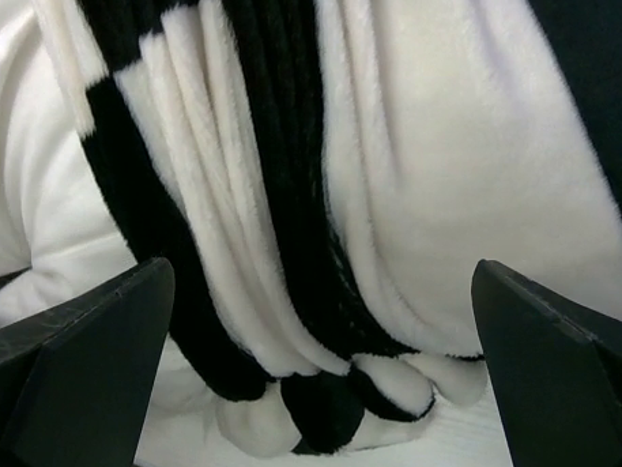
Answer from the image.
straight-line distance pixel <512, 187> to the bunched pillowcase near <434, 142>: 2.7 cm
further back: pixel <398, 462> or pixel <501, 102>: pixel <398, 462>
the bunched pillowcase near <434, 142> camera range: 16.0 cm
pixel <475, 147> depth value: 15.8 cm
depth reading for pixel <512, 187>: 16.0 cm
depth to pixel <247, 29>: 15.8 cm
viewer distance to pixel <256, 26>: 15.8 cm
